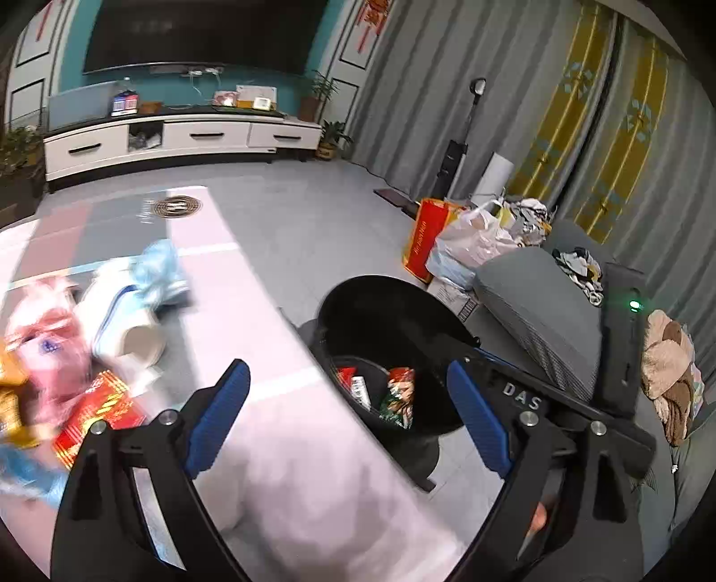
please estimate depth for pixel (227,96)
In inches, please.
Around 58 in

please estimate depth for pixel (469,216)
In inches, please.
Around 34 in

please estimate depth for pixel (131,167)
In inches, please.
Around 47 in

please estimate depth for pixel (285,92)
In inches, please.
Around 68 in

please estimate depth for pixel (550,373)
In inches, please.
Around 20 in

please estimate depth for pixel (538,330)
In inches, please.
Around 21 in

